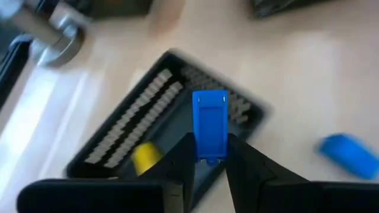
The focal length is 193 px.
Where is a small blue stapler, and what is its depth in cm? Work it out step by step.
Location: (210, 123)
Opposite edges: (209, 90), (209, 165)
Size in the image = 165 - 90 = 75 px
Real size ≈ 3.7 cm
Depth = focal length × real size / size in the image = 193 × 3.7 / 75 = 9.5 cm
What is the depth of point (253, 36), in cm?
22.8
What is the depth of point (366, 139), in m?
0.163
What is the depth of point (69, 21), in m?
0.320
